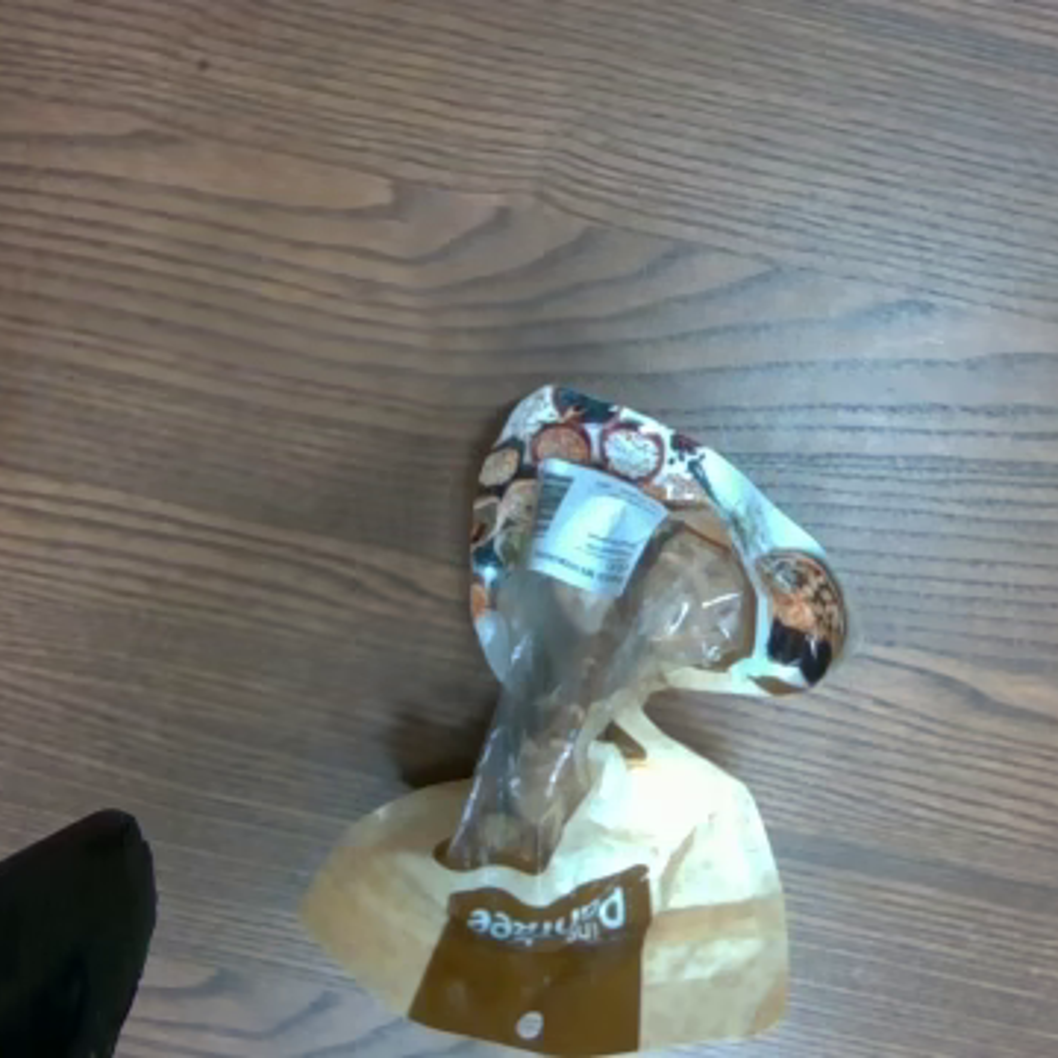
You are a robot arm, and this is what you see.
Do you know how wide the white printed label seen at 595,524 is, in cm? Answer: 3.3 centimetres
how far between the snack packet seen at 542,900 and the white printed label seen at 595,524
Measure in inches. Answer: 4.5 inches
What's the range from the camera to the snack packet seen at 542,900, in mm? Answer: 289 millimetres
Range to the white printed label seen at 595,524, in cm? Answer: 29.0 centimetres
